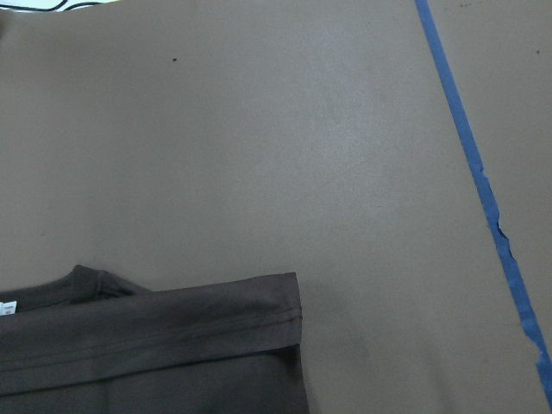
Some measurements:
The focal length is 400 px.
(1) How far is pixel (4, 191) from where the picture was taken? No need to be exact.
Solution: 32 centimeters.
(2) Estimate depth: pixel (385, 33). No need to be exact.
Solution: 34 centimeters.
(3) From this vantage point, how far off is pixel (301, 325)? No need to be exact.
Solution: 26 centimeters.
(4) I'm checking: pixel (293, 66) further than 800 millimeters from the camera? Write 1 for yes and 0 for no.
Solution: 0
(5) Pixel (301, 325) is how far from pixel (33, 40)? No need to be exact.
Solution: 35 centimeters.
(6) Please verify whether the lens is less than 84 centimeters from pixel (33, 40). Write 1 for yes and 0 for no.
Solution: 1
